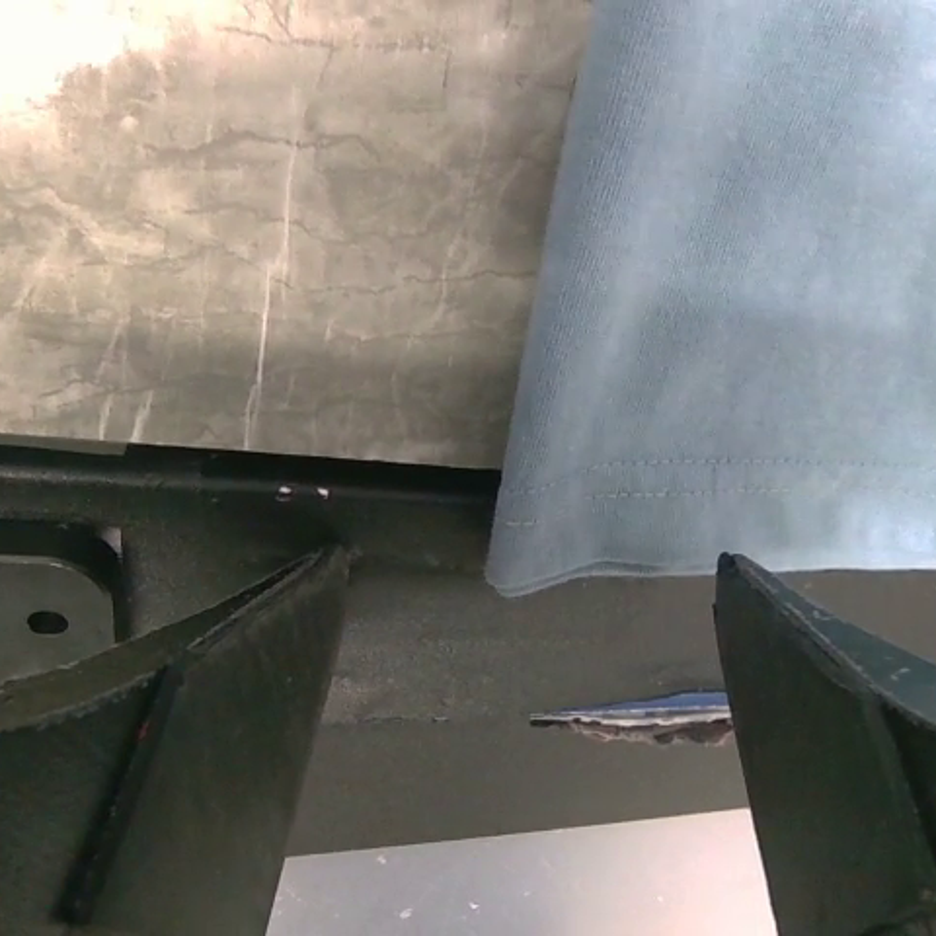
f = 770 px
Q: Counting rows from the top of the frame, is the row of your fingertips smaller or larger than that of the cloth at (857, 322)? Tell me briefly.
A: The row number is larger for the fingertips.
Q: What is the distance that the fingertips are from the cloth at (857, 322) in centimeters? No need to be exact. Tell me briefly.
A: It measures 8 centimeters.
